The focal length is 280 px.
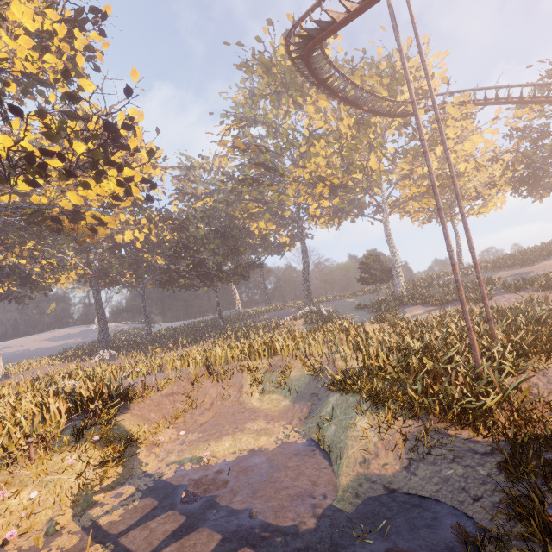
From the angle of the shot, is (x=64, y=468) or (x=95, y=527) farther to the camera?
(x=64, y=468)

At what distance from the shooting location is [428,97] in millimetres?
28688

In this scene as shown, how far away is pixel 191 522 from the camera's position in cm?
624

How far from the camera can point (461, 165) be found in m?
33.7

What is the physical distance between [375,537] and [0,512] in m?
9.13

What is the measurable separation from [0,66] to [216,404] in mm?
25678

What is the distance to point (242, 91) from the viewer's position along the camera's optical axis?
137 ft

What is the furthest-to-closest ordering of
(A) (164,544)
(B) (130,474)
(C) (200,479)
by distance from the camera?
(B) (130,474) > (C) (200,479) > (A) (164,544)

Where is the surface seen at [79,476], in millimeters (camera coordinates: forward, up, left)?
(7855, -5707, 5585)

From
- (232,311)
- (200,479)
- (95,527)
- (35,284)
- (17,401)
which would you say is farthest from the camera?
(232,311)

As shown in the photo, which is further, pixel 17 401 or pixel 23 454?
pixel 17 401

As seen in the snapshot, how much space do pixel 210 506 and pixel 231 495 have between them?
560 millimetres

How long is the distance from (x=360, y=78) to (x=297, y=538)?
3987 centimetres

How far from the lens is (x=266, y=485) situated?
716cm

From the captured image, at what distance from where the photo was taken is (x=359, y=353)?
536 inches

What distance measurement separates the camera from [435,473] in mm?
6223

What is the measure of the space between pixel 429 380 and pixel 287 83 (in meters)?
42.0

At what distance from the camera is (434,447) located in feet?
22.1

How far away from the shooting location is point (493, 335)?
9938 mm

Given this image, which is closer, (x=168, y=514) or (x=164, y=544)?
(x=164, y=544)

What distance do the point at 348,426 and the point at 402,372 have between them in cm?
363

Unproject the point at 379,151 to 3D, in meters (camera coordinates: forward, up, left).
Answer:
(31.55, 14.25, -11.88)

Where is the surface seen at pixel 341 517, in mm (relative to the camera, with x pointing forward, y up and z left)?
(5676, -4975, -1339)
